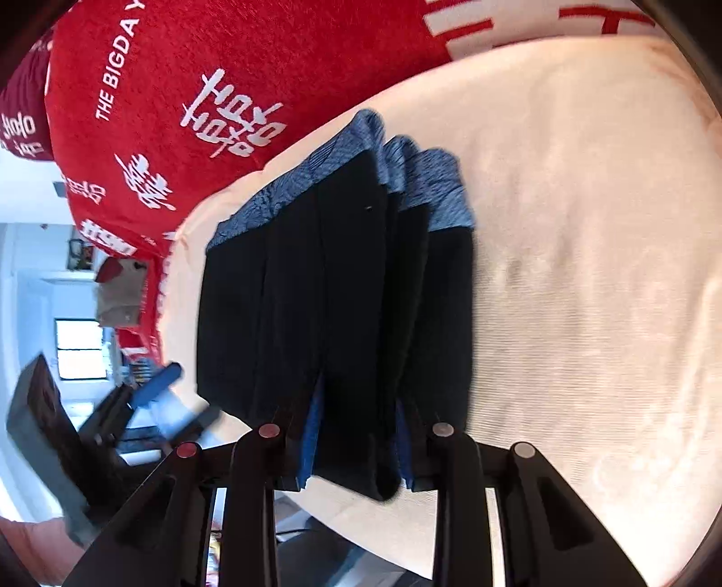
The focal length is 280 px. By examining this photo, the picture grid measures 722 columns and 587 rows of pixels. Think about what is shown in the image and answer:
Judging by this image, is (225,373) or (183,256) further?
(183,256)

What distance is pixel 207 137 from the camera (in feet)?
1.029

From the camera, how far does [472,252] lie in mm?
143

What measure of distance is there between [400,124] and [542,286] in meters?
0.181

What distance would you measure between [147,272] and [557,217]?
1.493 meters

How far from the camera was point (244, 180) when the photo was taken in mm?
419

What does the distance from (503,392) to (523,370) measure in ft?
0.055

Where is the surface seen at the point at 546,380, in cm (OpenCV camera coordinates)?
(10.2, 3.9, 11.9)

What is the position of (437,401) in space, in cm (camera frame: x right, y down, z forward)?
(4.3, 4.9, 13.3)

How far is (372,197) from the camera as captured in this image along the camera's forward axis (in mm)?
136

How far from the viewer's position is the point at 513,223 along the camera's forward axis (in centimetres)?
14.1

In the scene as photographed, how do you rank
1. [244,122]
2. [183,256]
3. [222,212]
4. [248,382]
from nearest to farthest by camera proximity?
[248,382] < [244,122] < [222,212] < [183,256]

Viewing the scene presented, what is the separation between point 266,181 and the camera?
37.4 cm

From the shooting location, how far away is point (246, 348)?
0.664 ft

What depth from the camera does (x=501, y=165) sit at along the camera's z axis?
14.8 cm

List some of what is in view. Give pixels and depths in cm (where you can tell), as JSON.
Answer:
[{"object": "cream cushion", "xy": [587, 270], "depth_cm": 11.0}, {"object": "window", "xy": [81, 347]}, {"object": "pants", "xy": [342, 289], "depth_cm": 14.1}]

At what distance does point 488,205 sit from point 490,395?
0.115 m

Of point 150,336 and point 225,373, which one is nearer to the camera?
point 225,373
